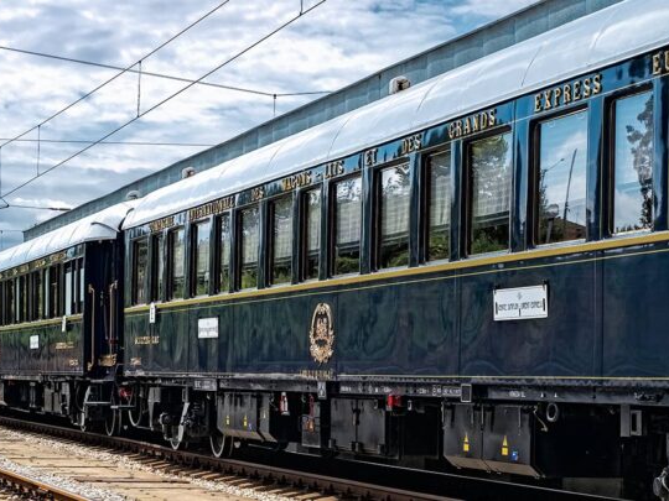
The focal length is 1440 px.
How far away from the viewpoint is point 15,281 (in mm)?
26866

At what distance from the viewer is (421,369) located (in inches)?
441

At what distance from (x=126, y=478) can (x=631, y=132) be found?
8.74 m

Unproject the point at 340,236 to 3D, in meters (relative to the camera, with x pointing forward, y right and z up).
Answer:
(12.87, 0.05, 0.12)

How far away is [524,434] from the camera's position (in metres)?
10.0

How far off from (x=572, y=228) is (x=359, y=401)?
4073mm

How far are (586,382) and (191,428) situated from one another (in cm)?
903

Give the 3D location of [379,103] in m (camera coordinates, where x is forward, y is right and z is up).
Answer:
(13.17, 0.41, 1.35)

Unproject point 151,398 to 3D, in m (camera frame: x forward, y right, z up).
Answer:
(18.50, -2.36, -1.92)

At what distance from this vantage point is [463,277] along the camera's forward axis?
10.5 meters

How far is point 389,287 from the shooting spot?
1173 cm

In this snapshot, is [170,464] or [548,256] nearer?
[548,256]

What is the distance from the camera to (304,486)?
46.4ft

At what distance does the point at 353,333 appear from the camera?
1243 cm

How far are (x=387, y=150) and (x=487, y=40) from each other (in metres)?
8.22

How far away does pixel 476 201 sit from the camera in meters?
10.5

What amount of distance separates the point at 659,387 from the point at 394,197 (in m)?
4.05

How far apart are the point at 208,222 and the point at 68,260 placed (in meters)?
6.46

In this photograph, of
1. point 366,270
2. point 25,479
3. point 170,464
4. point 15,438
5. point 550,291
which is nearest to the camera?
point 550,291

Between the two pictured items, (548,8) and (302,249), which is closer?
(302,249)

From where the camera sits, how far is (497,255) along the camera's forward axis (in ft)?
33.0

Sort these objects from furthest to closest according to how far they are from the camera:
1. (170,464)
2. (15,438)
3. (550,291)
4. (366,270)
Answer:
(15,438), (170,464), (366,270), (550,291)

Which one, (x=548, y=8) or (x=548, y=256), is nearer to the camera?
(x=548, y=256)
